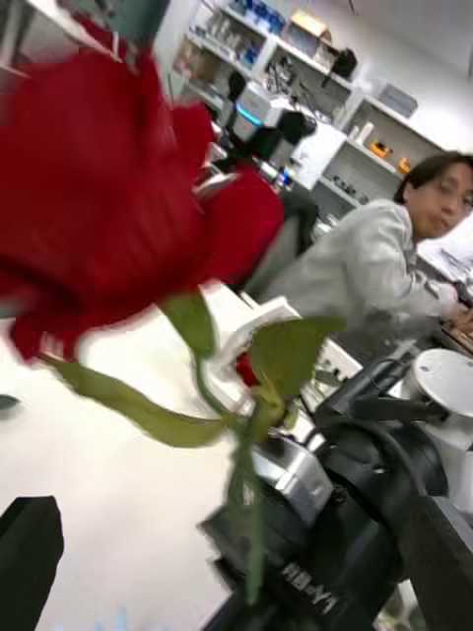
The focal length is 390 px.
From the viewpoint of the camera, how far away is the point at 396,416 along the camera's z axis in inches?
10.23

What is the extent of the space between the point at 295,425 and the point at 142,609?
1.264ft

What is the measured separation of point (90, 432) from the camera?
0.456 meters

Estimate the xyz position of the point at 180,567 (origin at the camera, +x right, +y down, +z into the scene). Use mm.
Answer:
(-55, 256, 390)

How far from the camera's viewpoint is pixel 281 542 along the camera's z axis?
0.642 ft

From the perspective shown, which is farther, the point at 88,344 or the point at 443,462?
the point at 88,344

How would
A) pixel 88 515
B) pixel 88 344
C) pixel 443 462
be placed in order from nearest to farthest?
pixel 443 462
pixel 88 515
pixel 88 344

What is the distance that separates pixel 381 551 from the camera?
0.208 meters

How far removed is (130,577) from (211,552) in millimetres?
96

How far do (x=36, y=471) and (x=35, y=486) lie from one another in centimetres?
1.6

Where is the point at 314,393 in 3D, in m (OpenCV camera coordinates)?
(0.156, 0.152, 0.752)

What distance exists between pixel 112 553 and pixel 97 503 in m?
0.052

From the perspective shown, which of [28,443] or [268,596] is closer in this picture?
[268,596]

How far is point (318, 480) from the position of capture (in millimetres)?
208

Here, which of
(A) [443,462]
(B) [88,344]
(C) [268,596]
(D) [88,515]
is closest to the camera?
(C) [268,596]

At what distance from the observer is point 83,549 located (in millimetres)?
356

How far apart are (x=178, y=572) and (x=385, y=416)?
278mm

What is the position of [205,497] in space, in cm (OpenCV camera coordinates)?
(-3.5, 22.3, 47.1)

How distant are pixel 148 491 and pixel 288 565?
281mm

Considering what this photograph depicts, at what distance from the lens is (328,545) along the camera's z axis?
203 millimetres

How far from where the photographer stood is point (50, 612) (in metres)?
0.309

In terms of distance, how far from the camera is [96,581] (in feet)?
1.121
